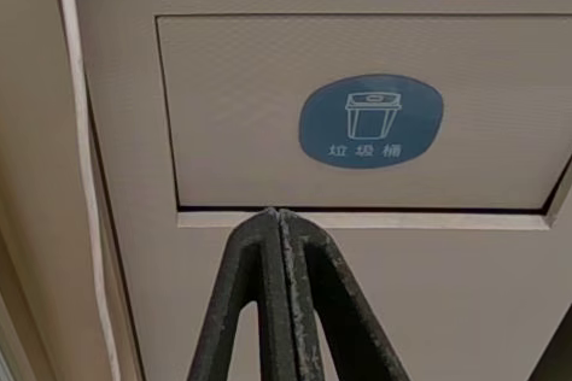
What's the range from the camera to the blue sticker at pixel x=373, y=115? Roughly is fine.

Looks like 56 centimetres.

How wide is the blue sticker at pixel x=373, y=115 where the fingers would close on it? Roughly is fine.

About 10 centimetres across.

